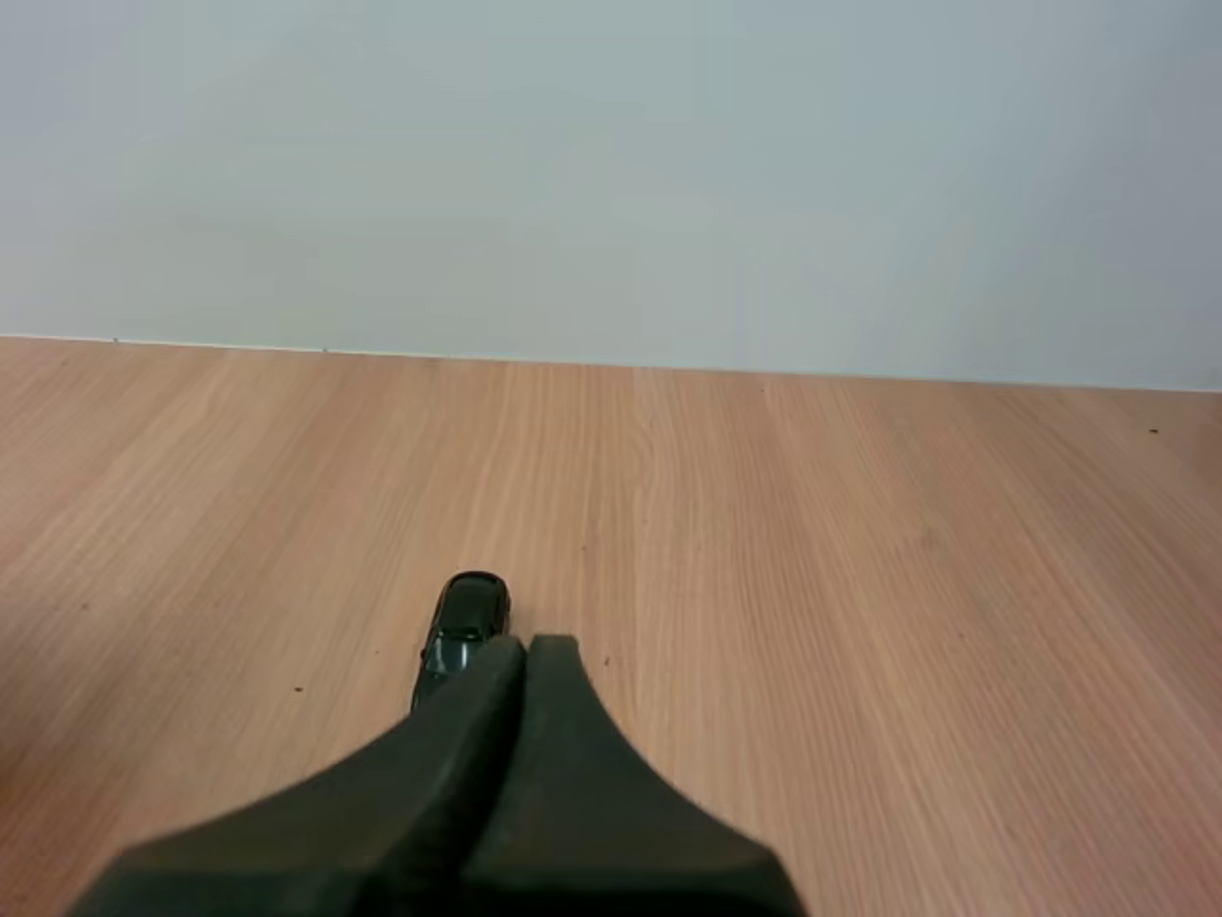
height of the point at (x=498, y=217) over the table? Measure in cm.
9 cm
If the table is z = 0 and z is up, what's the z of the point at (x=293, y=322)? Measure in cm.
2 cm
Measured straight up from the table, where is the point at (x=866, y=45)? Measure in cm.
19 cm
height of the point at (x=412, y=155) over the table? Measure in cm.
12 cm
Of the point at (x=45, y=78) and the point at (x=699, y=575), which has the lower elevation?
The point at (x=699, y=575)
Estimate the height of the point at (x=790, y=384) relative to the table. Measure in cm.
0 cm
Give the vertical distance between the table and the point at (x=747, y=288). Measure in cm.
6 cm
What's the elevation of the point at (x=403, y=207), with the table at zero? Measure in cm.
9 cm
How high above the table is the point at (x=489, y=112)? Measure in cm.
15 cm
